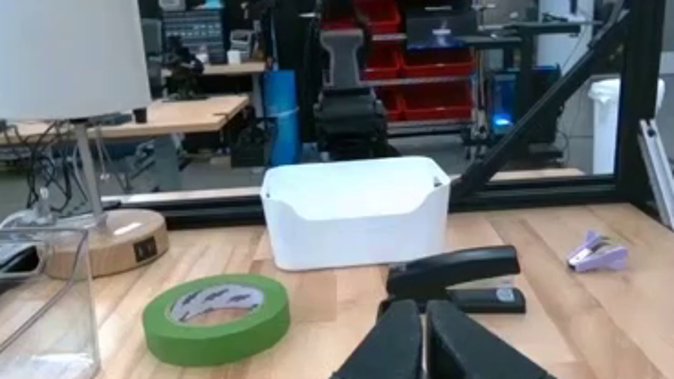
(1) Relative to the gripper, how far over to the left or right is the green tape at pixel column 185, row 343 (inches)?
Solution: left: 6.0
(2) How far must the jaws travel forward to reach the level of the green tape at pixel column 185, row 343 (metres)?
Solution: 0.297
